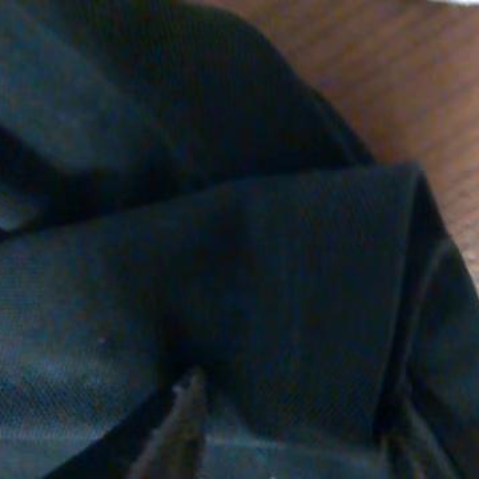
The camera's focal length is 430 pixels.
Please report the left/right offset of the black garment at 147,224 from the gripper. Reply in plain English. About 3.2 centimetres to the left.
Say whether I should move up or down, in my camera's view, to point at the black garment at 147,224. Reply in plain English. Up from the camera's view.
How far is the black garment at 147,224 from me, looking through this camera? Reply in plain English. The depth is 9.2 centimetres.
